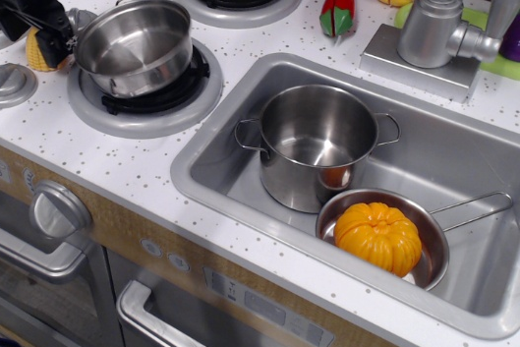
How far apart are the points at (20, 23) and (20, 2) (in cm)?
7.6
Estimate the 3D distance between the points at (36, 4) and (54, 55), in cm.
4.4
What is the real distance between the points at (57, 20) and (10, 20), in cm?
7.9
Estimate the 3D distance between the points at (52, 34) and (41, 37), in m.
0.009
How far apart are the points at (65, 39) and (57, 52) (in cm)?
2.0
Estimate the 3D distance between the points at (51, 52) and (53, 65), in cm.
2.3
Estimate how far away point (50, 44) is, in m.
0.482
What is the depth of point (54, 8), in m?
0.474
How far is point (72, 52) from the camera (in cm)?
52.5
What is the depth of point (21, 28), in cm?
54.1
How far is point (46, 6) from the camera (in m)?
0.475
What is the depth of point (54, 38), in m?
0.482
